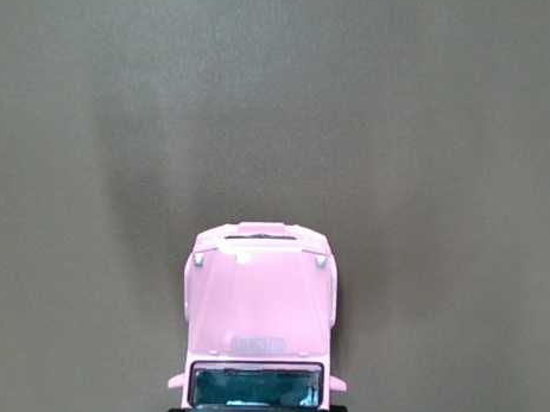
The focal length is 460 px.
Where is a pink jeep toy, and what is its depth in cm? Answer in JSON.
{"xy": [260, 279], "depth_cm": 13.8}
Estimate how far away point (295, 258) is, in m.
0.138
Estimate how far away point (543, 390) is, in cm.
17.5
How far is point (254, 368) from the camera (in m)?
0.136
